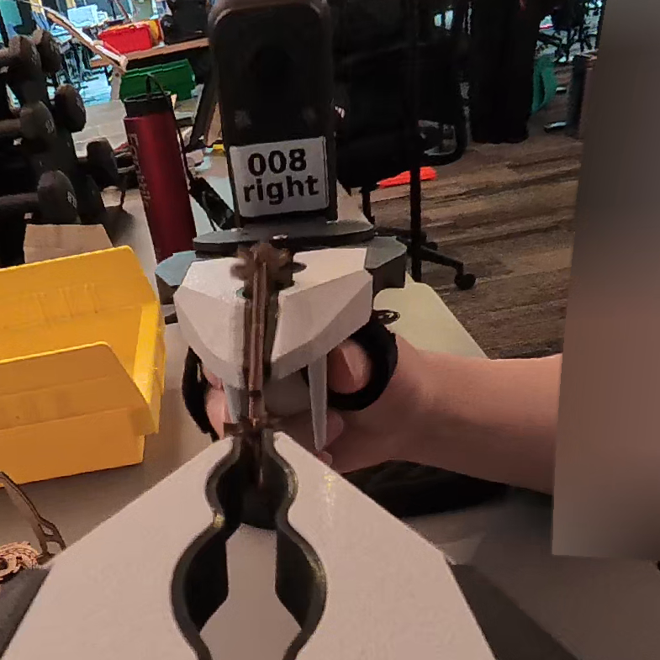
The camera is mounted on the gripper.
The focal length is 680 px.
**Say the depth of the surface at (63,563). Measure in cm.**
9 cm

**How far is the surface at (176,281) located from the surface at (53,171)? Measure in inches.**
36 in

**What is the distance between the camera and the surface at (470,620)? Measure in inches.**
3 in

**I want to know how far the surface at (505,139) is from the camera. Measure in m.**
4.62 m

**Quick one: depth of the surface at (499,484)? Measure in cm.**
42 cm

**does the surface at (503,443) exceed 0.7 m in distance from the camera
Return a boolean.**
False

